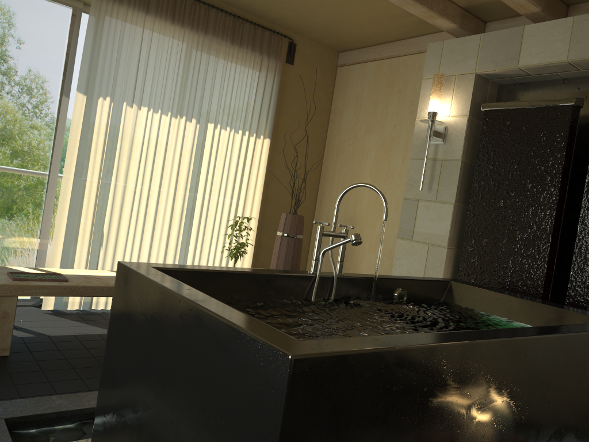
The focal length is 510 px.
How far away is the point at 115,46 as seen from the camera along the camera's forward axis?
3.83 m

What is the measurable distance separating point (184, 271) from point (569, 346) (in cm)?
145

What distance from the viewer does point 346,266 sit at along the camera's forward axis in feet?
15.7

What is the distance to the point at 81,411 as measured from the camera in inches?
83.7

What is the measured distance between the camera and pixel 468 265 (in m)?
3.45

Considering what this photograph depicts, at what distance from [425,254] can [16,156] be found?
3042 millimetres

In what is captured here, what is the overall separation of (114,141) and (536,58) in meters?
3.00

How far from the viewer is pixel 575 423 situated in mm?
1961

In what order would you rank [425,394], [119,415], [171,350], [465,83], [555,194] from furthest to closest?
[465,83] > [555,194] > [119,415] > [171,350] > [425,394]

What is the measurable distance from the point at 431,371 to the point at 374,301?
1181 mm

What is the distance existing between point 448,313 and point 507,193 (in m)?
1.14

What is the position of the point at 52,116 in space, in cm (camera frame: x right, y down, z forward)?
(-180, -72, 380)

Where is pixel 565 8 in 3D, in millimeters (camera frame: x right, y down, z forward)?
(1810, -1367, 3404)

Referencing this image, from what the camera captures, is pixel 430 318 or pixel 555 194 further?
pixel 555 194

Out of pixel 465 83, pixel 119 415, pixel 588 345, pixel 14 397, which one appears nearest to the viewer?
pixel 119 415

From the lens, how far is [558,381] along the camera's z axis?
183cm

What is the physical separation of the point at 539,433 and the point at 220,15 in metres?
3.80

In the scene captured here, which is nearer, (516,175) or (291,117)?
(516,175)

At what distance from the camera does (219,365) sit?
1263mm

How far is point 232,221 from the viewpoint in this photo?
15.1ft

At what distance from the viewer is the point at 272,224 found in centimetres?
492

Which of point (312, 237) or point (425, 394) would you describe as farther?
point (312, 237)

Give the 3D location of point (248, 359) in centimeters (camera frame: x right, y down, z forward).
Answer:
(-10, 34, 117)
